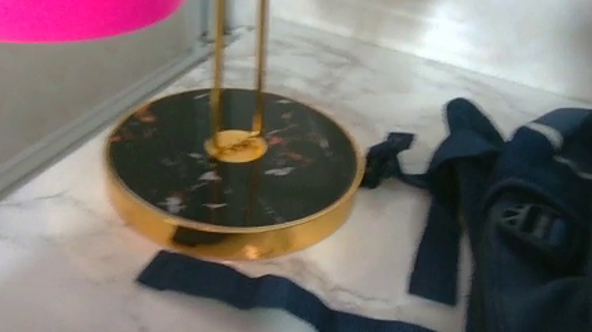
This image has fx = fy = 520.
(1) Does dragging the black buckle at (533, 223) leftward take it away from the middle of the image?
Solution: no
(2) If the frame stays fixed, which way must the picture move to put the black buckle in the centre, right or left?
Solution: left
